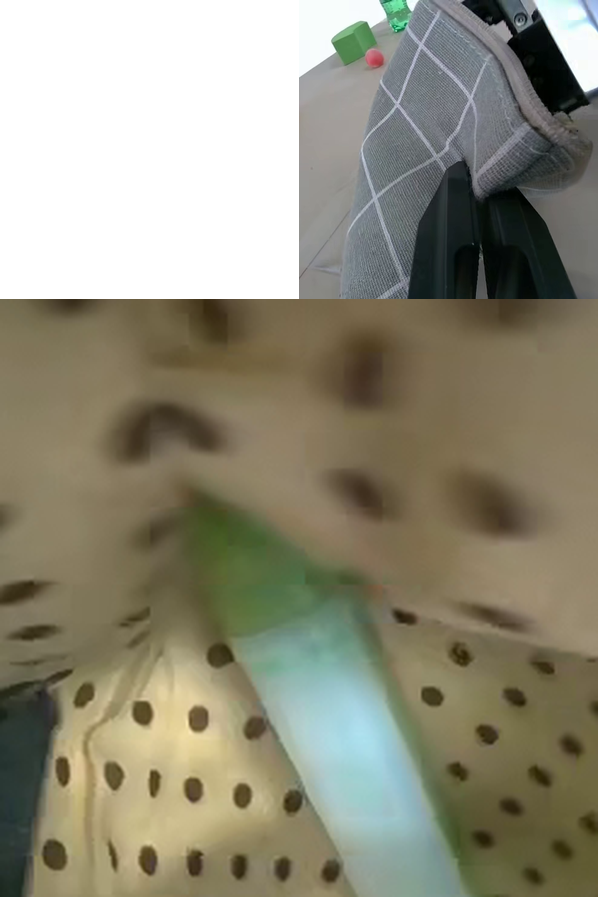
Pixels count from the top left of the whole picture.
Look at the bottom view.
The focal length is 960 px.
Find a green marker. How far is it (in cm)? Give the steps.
Location: (354, 772)
Opposite edges: (305, 792), (410, 738)
Size in pixels = √((410 - 305)² + (792 - 738)²) = 118 px
True size ≈ 1.6 cm
Distance from the camera = focal length × true size / size in pixels = 960 × 1.6 / 118 = 13.0 cm
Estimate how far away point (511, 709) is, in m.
0.13
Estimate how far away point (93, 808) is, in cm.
12.5
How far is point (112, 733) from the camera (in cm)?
14.3
